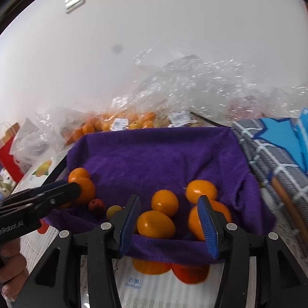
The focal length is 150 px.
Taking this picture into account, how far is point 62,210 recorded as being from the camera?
0.152m

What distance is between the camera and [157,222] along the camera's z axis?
0.127 meters

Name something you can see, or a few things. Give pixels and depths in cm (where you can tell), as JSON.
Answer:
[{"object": "red paper bag", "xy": [7, 147]}, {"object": "small oranges", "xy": [164, 203], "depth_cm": 15.0}, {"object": "towel", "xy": [156, 154], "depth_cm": 26.6}]

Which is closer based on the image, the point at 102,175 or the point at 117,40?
the point at 102,175

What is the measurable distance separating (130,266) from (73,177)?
0.546 ft

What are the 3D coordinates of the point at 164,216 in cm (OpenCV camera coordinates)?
(1.0, 6.2, 13.6)

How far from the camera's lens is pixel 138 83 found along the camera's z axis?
387 mm

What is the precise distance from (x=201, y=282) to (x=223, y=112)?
31.5cm

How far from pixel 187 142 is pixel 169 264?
204mm

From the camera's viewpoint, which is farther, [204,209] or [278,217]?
[278,217]

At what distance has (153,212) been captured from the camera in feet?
0.452

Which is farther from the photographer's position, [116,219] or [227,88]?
[227,88]

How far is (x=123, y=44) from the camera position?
0.333 metres

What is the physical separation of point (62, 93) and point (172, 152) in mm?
514

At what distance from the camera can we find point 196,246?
10.0 cm

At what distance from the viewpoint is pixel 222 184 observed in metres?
0.176

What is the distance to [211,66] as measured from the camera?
0.312m

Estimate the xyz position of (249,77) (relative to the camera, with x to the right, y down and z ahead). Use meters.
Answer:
(0.253, -0.218, 0.296)
